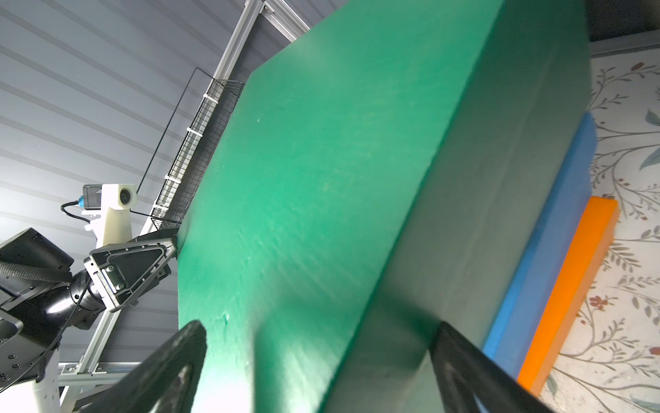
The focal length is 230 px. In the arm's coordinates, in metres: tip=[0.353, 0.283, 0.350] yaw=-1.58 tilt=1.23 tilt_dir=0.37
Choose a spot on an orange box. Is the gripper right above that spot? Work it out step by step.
Orange box: pixel (594, 234)
Going straight down, the gripper lands at: (321, 335)
Gap right in the picture ≈ 0.110 m
Gap up in the picture ≈ 0.082 m
Picture right, in the arm's axes = (cos(yaw), sin(yaw)) = (cos(-1.58), sin(-1.58)) = (-0.009, -1.000)
Picture up, in the arm's axes = (-sin(yaw), cos(yaw)) = (1.000, -0.009)
Move = gap right × picture right + gap up × picture up = 0.110 × (-0.009, -1.000) + 0.082 × (1.000, -0.009) = (0.081, -0.111) m
Target = tip + move = (0.353, 0.283) + (0.081, -0.111) = (0.434, 0.172) m
Length of the move = √(0.081² + (-0.111)²) = 0.137 m
Lined up (within 0.02 m)? 0.137 ≥ 0.02, so no
